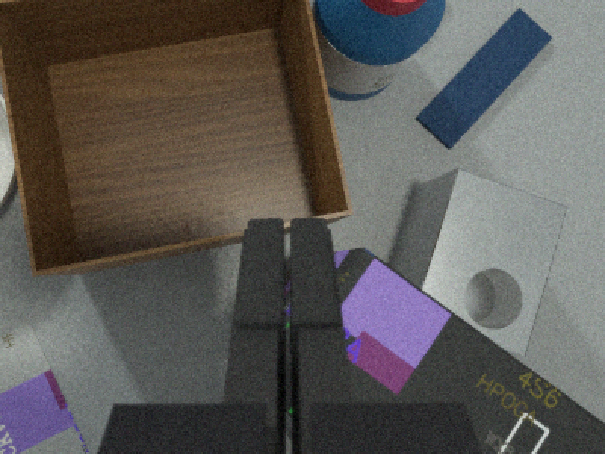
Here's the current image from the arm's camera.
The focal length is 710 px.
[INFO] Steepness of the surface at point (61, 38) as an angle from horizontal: 90°
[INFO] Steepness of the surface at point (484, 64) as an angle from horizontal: 0°
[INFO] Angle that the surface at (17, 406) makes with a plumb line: 90°
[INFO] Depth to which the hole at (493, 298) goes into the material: 0.03 metres
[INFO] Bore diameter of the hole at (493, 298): 0.02 metres
